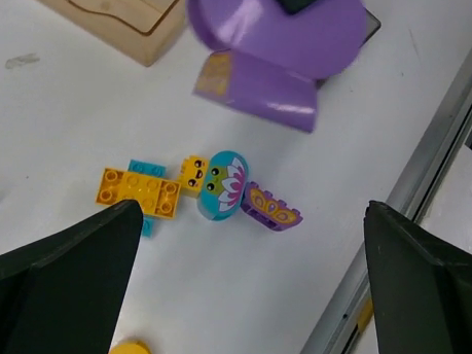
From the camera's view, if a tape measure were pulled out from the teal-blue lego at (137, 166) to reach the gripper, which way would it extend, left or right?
right
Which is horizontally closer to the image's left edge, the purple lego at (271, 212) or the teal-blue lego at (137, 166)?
the teal-blue lego
